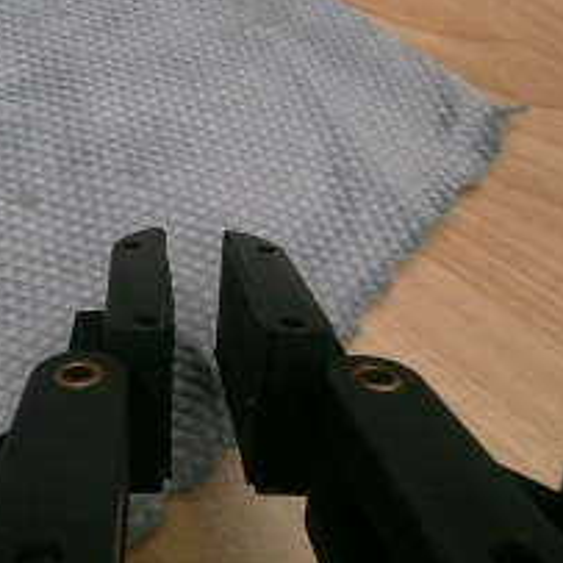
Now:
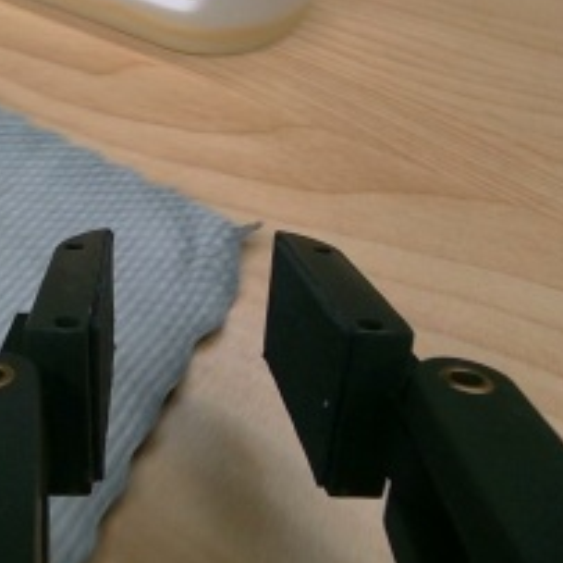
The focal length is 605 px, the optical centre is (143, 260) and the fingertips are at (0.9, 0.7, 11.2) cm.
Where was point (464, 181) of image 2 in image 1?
out of view
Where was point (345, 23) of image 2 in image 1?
out of view
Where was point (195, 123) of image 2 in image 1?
[405, 18]
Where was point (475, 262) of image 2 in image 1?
out of view
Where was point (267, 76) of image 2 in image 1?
out of view
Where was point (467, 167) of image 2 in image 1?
out of view
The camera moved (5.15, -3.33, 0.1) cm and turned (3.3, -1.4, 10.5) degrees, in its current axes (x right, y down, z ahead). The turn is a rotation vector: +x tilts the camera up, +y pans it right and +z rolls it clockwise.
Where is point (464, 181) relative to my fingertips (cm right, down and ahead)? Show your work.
Same point in image 1: out of view, so can't triangulate
Depth ≈ 15.8 cm
Right of the camera = (x - centre x) × depth / focal length = (464 - 143) × 15.8 / 605 = 8.4 cm
Down from the camera = (y - centre y) × depth / focal length = (181 - 260) × 15.8 / 605 = -2.1 cm
From the fingertips = (right, down, depth) - fingertips = (8.4, -2.1, 15.8) - (0.9, 0.7, 11.2) = (7.5, -2.8, 4.6) cm
Between the fingers? no
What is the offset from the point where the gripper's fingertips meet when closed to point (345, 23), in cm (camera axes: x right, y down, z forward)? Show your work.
Same point in image 1: out of view, so can't triangulate
Depth ≈ 19.6 cm
Right of the camera = (x - centre x) × depth / focal length = (345 - 143) × 19.6 / 605 = 6.5 cm
Down from the camera = (y - centre y) × depth / focal length = (23 - 260) × 19.6 / 605 = -7.7 cm
From the fingertips = (right, down, depth) - fingertips = (6.5, -7.7, 19.6) - (0.9, 0.7, 11.2) = (5.6, -8.4, 8.4) cm
Between the fingers? no
